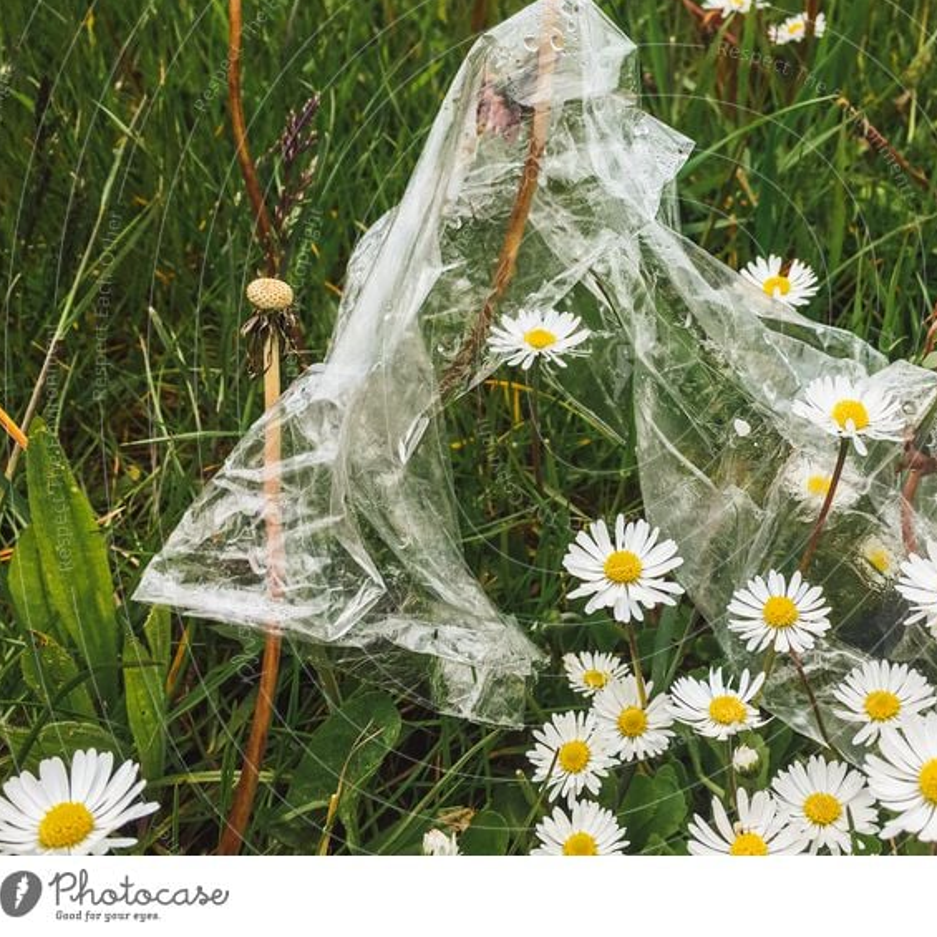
How far does the camera sit from the dandelion stem at column 274, row 589? A rough figure will do.
Around 31 cm.
Which one is more in the foreground, the green leaf at column 73, row 558 or the clear plastic film at column 627, row 383?
The green leaf.
